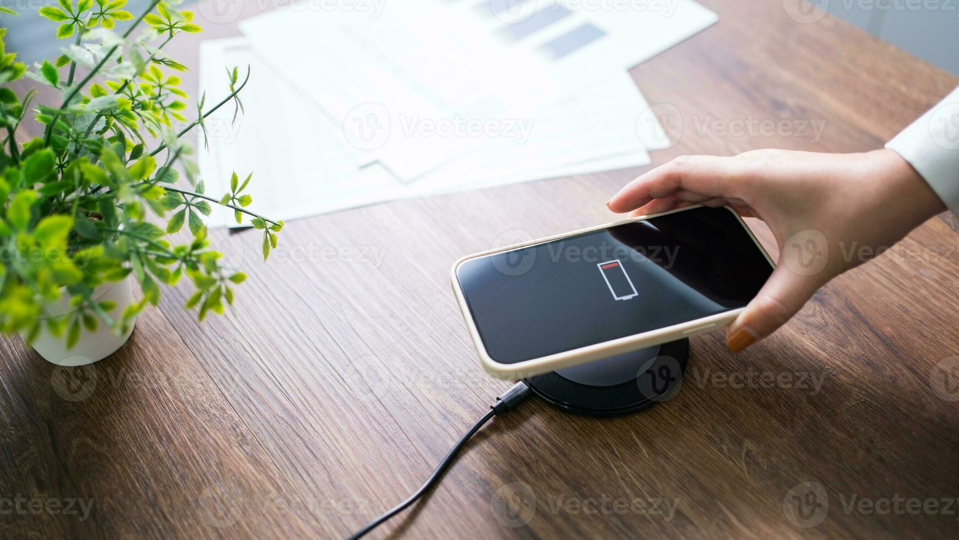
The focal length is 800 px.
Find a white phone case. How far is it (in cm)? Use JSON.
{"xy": [602, 346], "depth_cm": 34.7}
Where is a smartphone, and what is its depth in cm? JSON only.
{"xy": [607, 290], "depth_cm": 37.2}
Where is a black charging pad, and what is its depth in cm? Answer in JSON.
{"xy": [616, 381], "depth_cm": 37.6}
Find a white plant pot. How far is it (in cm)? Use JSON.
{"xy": [88, 340], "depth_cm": 37.2}
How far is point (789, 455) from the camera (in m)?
0.36
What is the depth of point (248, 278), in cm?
43.0
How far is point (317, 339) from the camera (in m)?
0.40
